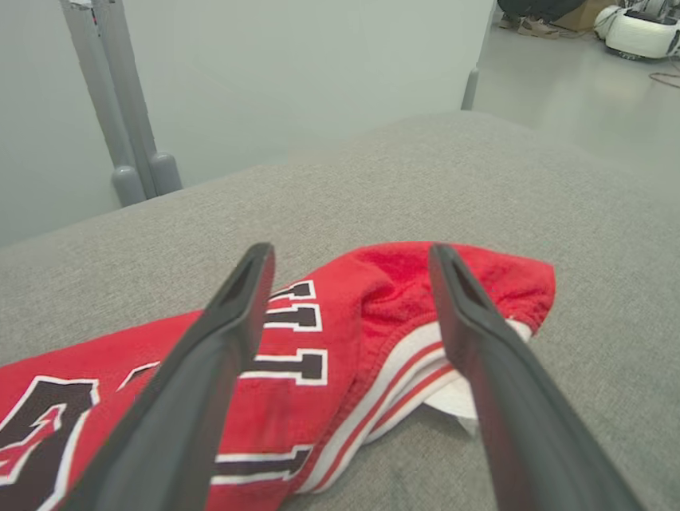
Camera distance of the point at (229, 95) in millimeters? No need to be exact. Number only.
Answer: 626
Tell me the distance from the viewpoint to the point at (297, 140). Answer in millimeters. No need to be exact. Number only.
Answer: 777
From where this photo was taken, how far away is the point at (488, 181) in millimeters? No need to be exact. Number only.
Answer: 382
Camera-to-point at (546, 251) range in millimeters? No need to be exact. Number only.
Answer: 305
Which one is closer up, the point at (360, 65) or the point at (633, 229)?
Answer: point at (633, 229)
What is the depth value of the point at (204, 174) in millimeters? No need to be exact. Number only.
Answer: 676
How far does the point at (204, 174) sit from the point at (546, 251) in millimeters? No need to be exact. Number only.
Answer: 563
